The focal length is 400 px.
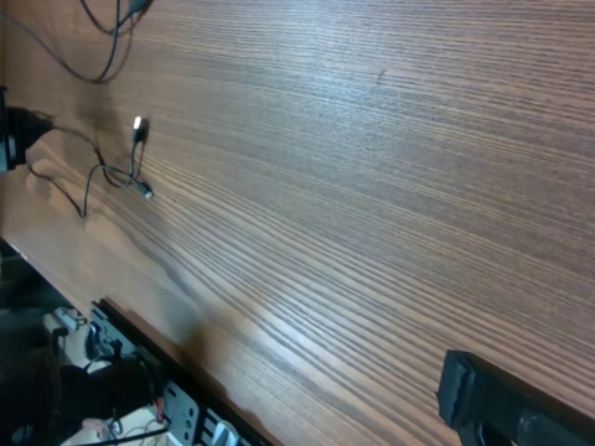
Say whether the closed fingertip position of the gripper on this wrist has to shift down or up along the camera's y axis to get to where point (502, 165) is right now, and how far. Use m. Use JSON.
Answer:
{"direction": "up", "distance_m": 0.071}

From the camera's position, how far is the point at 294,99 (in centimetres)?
34.8

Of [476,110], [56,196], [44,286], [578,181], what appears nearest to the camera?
[578,181]

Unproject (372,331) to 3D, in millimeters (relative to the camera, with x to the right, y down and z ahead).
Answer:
(59, 87, 331)

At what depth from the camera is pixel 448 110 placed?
0.925 feet

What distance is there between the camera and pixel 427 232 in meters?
0.30

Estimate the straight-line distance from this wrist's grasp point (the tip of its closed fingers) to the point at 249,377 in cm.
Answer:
34.5

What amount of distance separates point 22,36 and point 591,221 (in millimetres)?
799

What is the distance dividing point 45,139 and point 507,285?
67.3cm

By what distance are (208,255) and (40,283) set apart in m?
2.25

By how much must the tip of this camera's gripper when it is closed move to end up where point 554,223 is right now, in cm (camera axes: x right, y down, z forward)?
(16.4, -3.4, 16.3)

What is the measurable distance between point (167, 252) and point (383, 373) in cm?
27.6

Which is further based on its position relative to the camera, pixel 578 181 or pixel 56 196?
pixel 56 196

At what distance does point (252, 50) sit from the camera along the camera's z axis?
36.7cm

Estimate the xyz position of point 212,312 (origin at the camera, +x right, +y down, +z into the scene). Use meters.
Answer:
(-0.094, 0.099, 0.435)

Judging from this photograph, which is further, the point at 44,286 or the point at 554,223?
the point at 44,286

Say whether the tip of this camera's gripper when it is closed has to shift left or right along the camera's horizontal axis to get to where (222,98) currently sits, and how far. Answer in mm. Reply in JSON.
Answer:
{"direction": "left", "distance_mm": 65}

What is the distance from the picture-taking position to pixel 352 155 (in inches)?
12.73

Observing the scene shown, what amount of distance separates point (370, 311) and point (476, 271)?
8.7 cm

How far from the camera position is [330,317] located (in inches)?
13.83

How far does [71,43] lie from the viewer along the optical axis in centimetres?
54.2

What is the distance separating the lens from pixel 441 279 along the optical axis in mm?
296

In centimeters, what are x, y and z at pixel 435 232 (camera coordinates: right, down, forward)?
(9.7, 0.7, 29.5)

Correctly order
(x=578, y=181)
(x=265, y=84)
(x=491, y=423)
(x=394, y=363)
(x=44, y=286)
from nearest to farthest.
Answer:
(x=491, y=423), (x=578, y=181), (x=394, y=363), (x=265, y=84), (x=44, y=286)

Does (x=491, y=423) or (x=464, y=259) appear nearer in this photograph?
(x=491, y=423)

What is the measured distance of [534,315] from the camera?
10.54 inches
